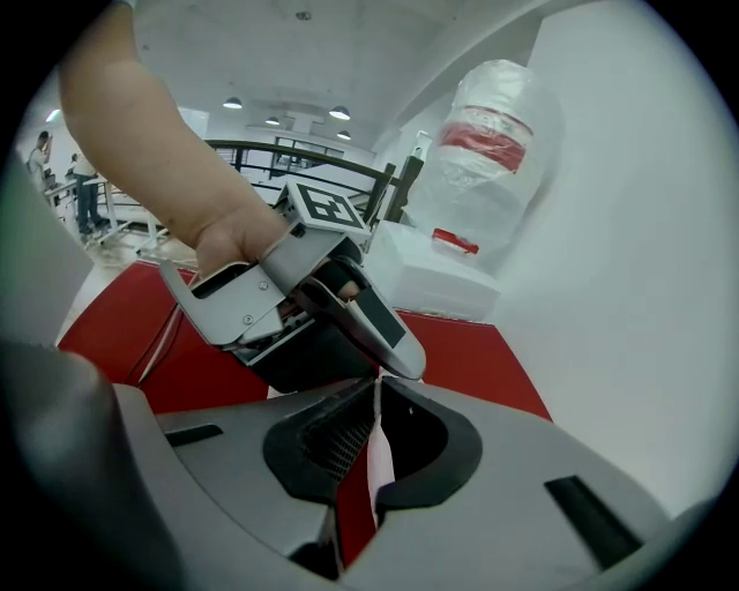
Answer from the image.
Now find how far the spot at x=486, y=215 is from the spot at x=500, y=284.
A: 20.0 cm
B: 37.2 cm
A
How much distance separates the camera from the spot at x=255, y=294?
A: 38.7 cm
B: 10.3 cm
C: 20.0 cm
B
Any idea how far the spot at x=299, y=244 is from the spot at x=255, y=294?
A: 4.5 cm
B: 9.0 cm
A
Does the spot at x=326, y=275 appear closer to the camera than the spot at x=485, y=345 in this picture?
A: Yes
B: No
A
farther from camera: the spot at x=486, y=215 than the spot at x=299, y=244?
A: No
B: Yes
B
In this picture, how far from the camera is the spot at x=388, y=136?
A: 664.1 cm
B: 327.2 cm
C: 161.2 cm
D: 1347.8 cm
B
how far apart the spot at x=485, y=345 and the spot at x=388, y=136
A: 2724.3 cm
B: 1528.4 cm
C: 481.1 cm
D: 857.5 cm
C
